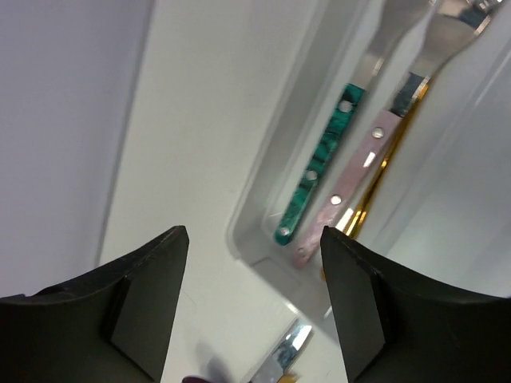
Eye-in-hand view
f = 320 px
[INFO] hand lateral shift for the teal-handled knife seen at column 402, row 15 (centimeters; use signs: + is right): 7.7
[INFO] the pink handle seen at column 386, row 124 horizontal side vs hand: right
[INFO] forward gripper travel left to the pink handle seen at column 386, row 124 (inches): 2.2
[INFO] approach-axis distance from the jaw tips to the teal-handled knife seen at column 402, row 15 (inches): 3.7
